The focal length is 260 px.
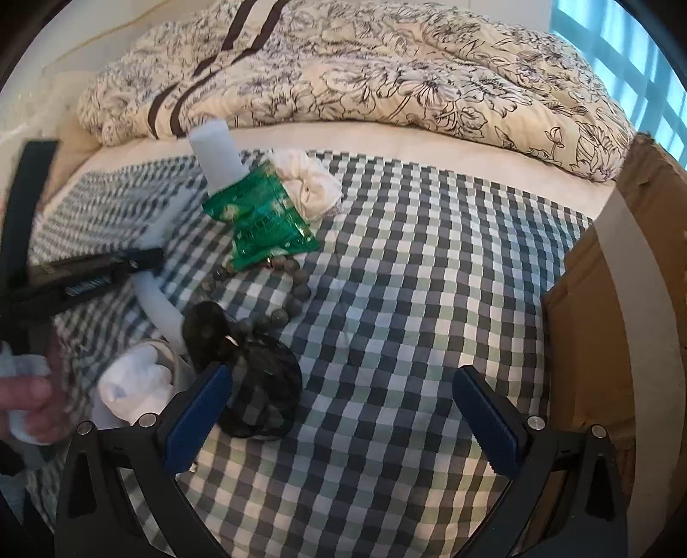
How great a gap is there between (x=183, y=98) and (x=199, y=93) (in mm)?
46

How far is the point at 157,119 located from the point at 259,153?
372 millimetres

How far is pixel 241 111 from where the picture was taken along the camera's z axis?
337 mm

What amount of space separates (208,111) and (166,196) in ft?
0.710

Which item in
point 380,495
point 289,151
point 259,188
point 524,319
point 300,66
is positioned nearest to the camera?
point 380,495

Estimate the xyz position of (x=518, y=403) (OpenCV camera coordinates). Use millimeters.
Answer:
(107, 70, 125)

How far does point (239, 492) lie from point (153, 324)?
0.135 meters

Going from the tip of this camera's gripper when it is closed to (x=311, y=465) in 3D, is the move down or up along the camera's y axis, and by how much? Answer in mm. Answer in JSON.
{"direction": "down", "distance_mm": 59}

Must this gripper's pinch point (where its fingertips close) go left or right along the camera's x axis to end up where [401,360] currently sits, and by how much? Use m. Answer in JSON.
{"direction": "right", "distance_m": 0.032}

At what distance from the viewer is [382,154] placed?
10.95 inches

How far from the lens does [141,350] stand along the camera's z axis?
0.122 meters

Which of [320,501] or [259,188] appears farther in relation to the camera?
[259,188]

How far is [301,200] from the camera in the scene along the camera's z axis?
8.08 inches

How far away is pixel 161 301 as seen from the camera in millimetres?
162

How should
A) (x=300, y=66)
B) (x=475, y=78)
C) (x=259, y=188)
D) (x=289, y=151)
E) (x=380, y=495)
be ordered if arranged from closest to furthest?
(x=380, y=495), (x=259, y=188), (x=289, y=151), (x=475, y=78), (x=300, y=66)

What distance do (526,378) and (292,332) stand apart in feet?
0.509

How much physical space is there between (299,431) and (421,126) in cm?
38.6

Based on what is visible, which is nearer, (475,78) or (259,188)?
(259,188)

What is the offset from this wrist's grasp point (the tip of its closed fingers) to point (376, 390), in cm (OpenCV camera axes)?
(1.7, 2.0, 0.9)

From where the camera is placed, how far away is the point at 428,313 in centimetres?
16.3

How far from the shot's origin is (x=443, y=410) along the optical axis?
0.416 feet

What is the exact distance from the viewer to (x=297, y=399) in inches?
5.21

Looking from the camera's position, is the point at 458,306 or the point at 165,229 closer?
the point at 458,306

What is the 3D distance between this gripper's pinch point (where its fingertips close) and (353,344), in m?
0.028

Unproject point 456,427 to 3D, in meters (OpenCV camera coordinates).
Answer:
(0.062, 0.076, 0.122)

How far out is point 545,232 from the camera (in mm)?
198

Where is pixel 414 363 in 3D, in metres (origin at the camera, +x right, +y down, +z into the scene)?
(0.041, 0.043, 0.145)
